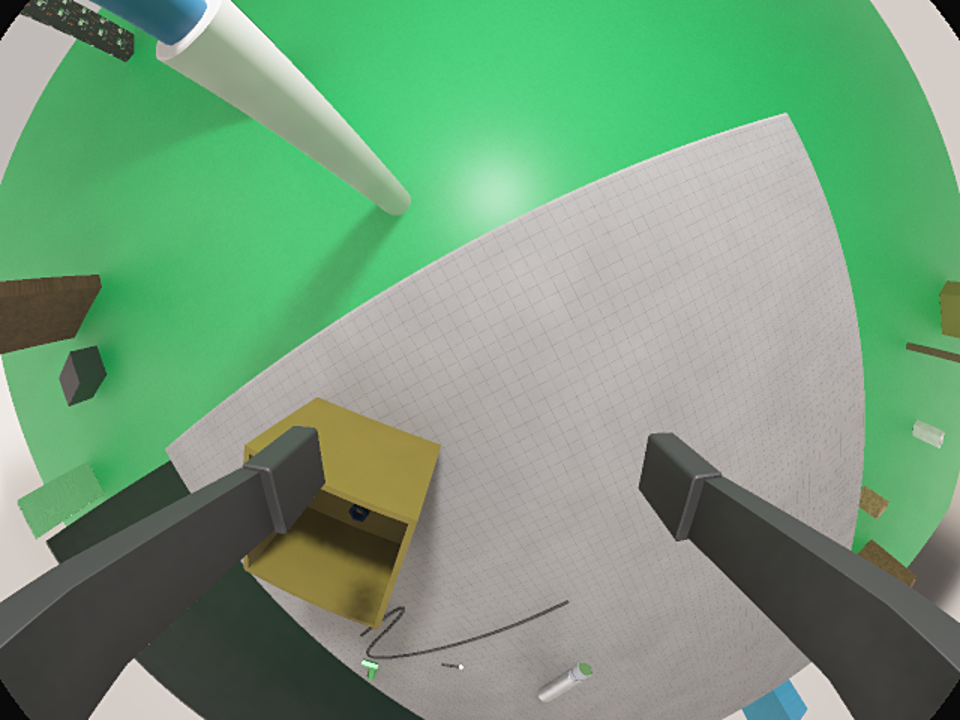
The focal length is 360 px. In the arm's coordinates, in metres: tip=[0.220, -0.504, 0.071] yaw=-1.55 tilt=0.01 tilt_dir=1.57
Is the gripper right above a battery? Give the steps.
Battery: at (564, 681)
Where the gripper would land: (486, 373)
Error right in the picture ≈ 0.089 m
Error up in the picture ≈ -0.331 m
Picture right, in the arm's axes = (cos(yaw), sin(yaw)) = (cos(-1.55), sin(-1.55)) = (0.021, -1.000)
Picture up, in the arm's axes = (-sin(yaw), cos(yaw)) = (1.000, 0.021)
Move = error right × picture right + error up × picture up = 0.089 × (0.021, -1.000) + (-0.331) × (1.000, 0.021) = (-0.329, -0.096) m
New position = tip + move = (0.220, -0.504) + (-0.329, -0.096) = (-0.109, -0.600) m
Length of the move = √((-0.329)² + (-0.096)²) = 0.343 m
Lined up (within 0.02 m)? 0.343 ≥ 0.02, so no
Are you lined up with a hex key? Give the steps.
Hex key: at (372, 668)
Where the gripper would land: (486, 373)
Error right in the picture ≈ -0.117 m
Error up in the picture ≈ -0.332 m
Picture right, in the arm's axes = (cos(yaw), sin(yaw)) = (cos(-1.55), sin(-1.55)) = (0.021, -1.000)
Picture up, in the arm's axes = (-sin(yaw), cos(yaw)) = (1.000, 0.021)
Move = error right × picture right + error up × picture up = -0.117 × (0.021, -1.000) + (-0.332) × (1.000, 0.021) = (-0.334, 0.110) m
New position = tip + move = (0.220, -0.504) + (-0.334, 0.110) = (-0.114, -0.394) m
Length of the move = √((-0.334)² + 0.110²) = 0.352 m
Lined up (within 0.02 m)? 0.352 ≥ 0.02, so no
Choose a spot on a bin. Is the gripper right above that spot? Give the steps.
Bin: at (327, 533)
Where the gripper would land: (486, 373)
Error right in the picture ≈ -0.111 m
Error up in the picture ≈ -0.117 m
Picture right, in the arm's axes = (cos(yaw), sin(yaw)) = (cos(-1.55), sin(-1.55)) = (0.021, -1.000)
Picture up, in the arm's axes = (-sin(yaw), cos(yaw)) = (1.000, 0.021)
Move = error right × picture right + error up × picture up = -0.111 × (0.021, -1.000) + (-0.117) × (1.000, 0.021) = (-0.119, 0.109) m
New position = tip + move = (0.220, -0.504) + (-0.119, 0.109) = (0.101, -0.395) m
Length of the move = √((-0.119)² + 0.109²) = 0.161 m
Lined up (within 0.02 m)? 0.161 ≥ 0.02, so no
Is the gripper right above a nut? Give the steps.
Nut: at (359, 515)
Where the gripper would land: (486, 373)
Error right in the picture ≈ -0.090 m
Error up in the picture ≈ -0.107 m
Picture right, in the arm's axes = (cos(yaw), sin(yaw)) = (cos(-1.55), sin(-1.55)) = (0.021, -1.000)
Picture up, in the arm's axes = (-sin(yaw), cos(yaw)) = (1.000, 0.021)
Move = error right × picture right + error up × picture up = -0.090 × (0.021, -1.000) + (-0.107) × (1.000, 0.021) = (-0.109, 0.088) m
New position = tip + move = (0.220, -0.504) + (-0.109, 0.088) = (0.111, -0.416) m
Length of the move = √((-0.109)² + 0.088²) = 0.140 m
Lined up (within 0.02 m)? 0.140 ≥ 0.02, so no
